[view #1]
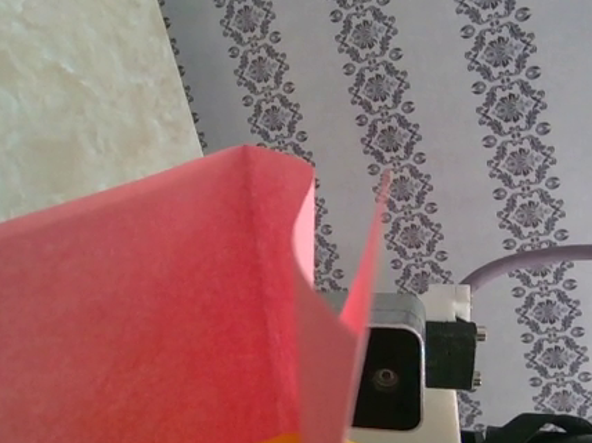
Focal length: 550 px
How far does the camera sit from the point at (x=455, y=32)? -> Its depth is about 0.595 m.
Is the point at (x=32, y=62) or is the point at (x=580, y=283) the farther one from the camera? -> The point at (x=580, y=283) is deeper.
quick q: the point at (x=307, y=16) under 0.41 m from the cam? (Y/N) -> N
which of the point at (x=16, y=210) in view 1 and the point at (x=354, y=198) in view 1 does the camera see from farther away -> The point at (x=354, y=198) in view 1.
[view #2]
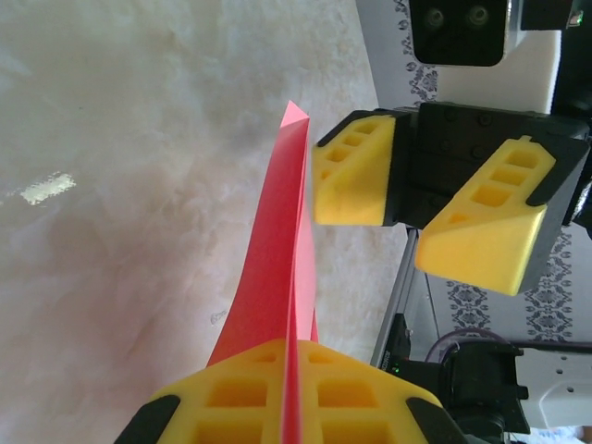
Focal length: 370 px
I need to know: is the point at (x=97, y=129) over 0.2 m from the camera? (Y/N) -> N
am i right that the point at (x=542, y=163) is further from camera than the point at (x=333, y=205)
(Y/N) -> N
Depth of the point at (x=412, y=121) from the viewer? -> The point at (x=412, y=121) sits about 0.173 m away.
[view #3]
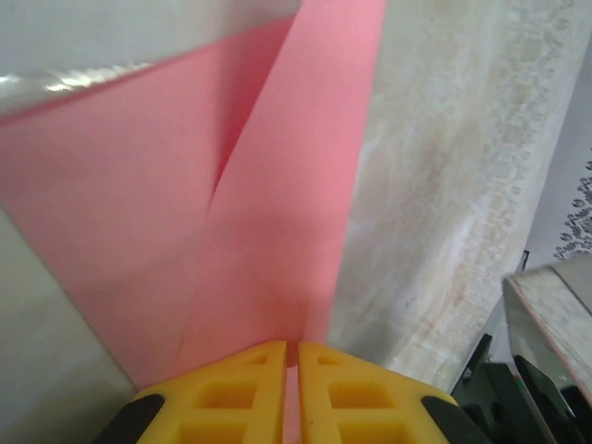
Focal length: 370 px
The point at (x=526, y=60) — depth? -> I'd say 0.220 m.
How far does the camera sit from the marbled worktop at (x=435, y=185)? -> Maybe 0.160 m.
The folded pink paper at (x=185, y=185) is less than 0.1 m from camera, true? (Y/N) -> Y
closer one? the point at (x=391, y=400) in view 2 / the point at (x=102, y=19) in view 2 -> The closer one is the point at (x=391, y=400) in view 2.
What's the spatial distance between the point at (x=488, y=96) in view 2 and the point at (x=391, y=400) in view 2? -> Straight line: 0.144 m.
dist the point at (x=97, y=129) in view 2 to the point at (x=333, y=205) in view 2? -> Roughly 0.106 m.
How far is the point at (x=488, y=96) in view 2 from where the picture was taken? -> Its depth is about 0.156 m.
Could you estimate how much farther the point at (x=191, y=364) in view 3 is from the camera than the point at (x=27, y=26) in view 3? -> The point at (x=191, y=364) in view 3 is farther by 0.035 m.
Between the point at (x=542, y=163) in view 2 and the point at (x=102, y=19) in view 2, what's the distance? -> Approximately 0.183 m.
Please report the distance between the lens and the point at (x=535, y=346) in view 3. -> It's about 0.076 m away.
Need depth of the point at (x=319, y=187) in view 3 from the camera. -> It's roughly 0.088 m from the lens.
